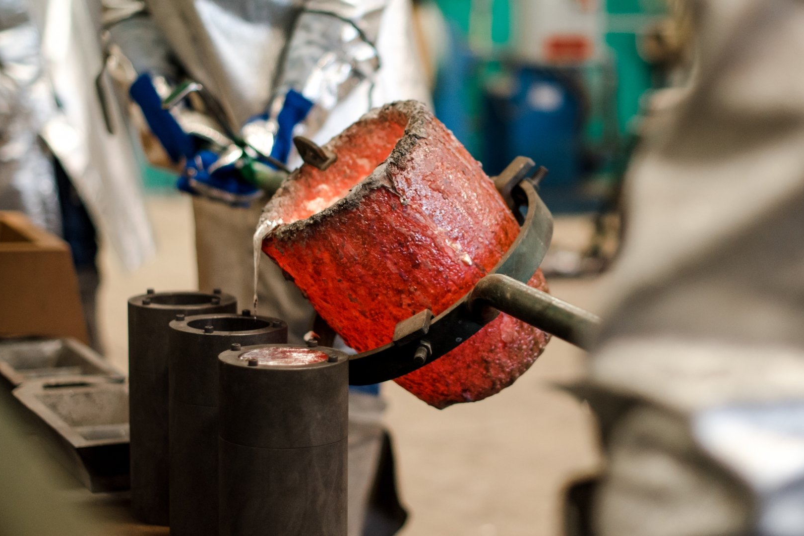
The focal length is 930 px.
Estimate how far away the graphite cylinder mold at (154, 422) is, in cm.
98.7
